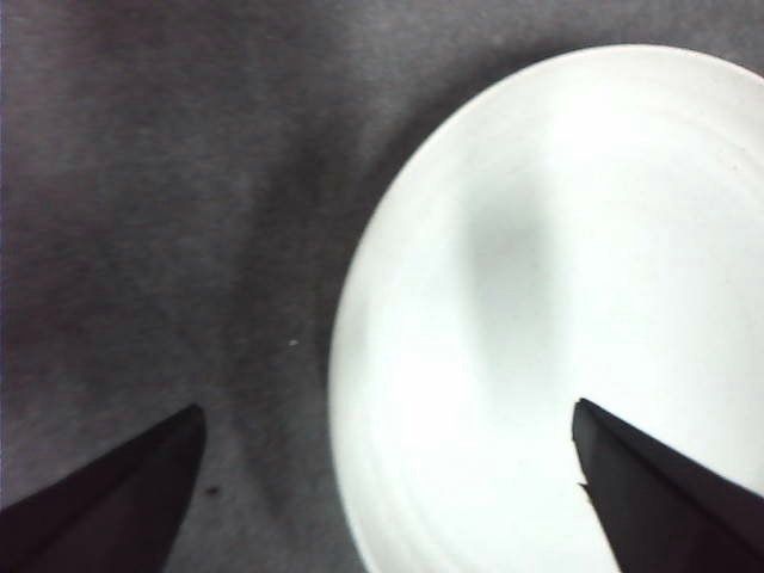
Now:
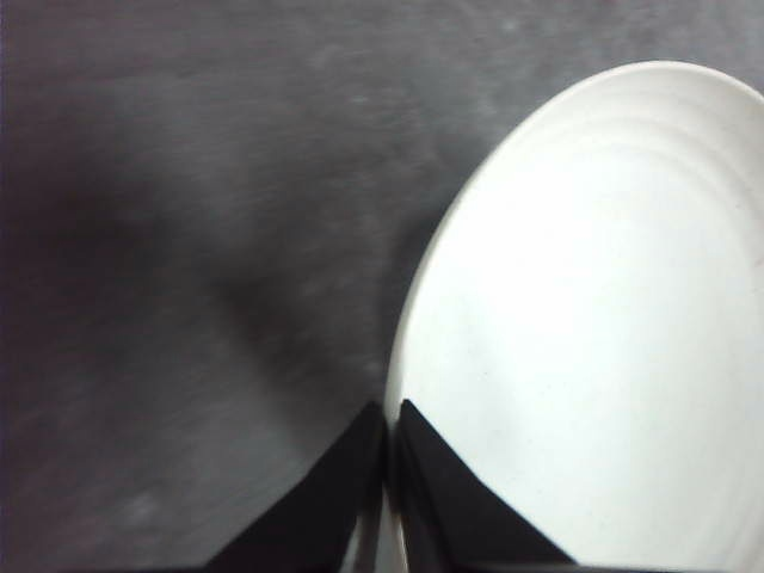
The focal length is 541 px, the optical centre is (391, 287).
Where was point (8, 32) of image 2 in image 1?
out of view
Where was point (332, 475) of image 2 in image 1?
on the gripper
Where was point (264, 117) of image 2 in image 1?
out of view
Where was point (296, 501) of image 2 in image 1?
on the gripper
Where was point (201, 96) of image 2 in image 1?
out of view
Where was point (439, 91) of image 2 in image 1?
out of view
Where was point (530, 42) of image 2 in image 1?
out of view
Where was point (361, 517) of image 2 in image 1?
on the gripper
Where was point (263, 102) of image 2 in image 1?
out of view
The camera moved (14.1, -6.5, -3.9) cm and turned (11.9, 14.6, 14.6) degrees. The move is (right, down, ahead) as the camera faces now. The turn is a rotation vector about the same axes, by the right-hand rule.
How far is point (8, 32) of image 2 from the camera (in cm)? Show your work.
Same point in image 1: out of view, so can't triangulate
Estimated depth: about 27.8 cm
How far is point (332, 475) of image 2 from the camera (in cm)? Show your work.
Same point in image 1: it moves with the camera, so can't triangulate
Estimated depth: about 8.8 cm
